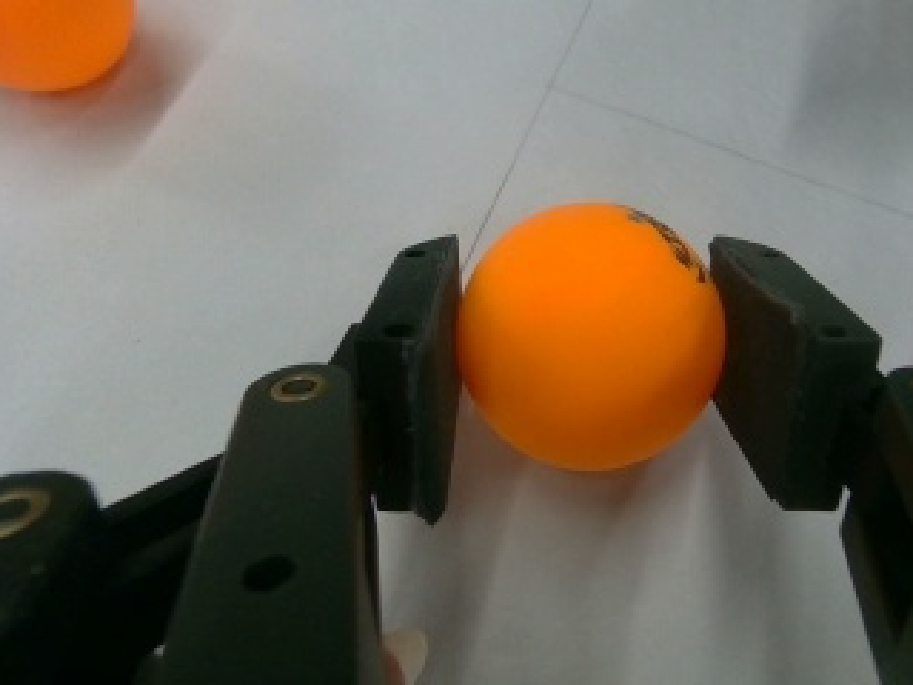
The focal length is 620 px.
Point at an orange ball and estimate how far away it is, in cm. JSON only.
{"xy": [592, 335], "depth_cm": 7.1}
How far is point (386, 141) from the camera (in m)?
0.135
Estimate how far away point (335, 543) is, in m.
0.052
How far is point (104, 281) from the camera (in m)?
0.115
